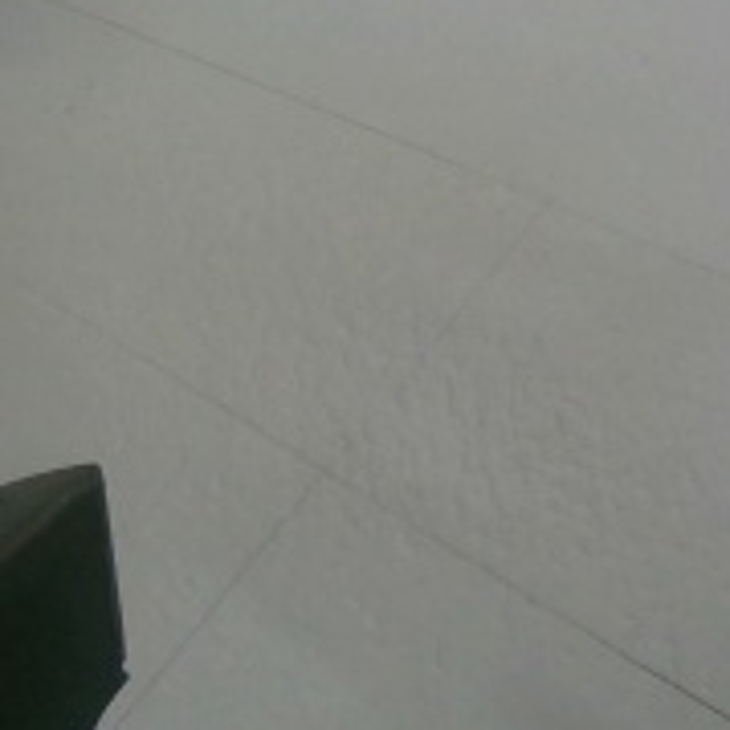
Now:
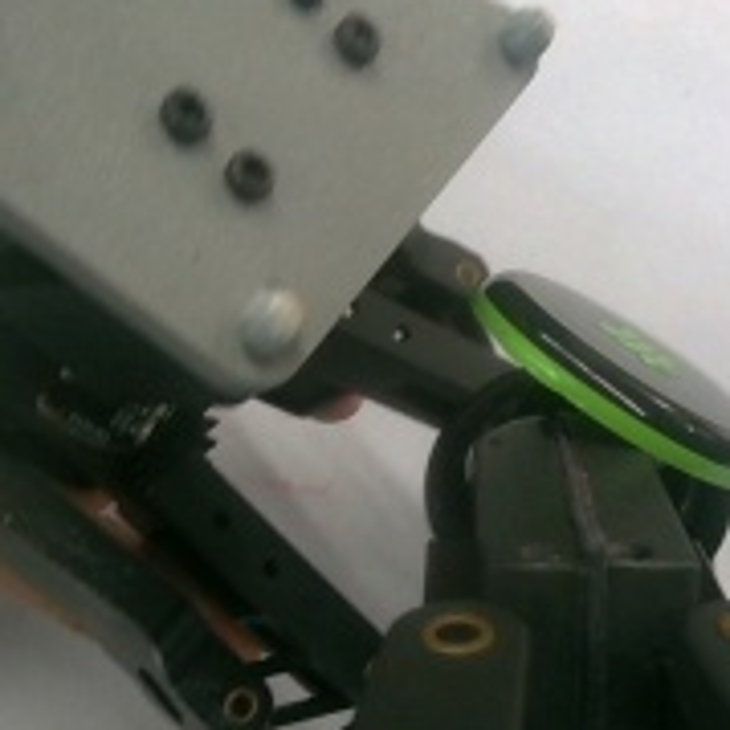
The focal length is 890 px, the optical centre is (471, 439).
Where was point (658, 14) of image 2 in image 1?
out of view
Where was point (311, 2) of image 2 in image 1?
out of view
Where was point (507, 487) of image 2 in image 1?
out of view
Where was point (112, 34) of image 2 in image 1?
out of view
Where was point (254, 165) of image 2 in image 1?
out of view
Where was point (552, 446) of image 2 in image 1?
out of view
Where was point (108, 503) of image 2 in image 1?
out of view
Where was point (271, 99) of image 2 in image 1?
out of view
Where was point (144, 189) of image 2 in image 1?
out of view
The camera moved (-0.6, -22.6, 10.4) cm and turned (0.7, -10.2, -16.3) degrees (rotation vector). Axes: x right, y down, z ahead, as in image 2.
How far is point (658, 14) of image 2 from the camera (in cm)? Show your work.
In image 1: out of view, so can't triangulate
Depth ≈ 34.0 cm
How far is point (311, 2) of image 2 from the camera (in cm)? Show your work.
In image 1: out of view, so can't triangulate
Depth ≈ 6.9 cm
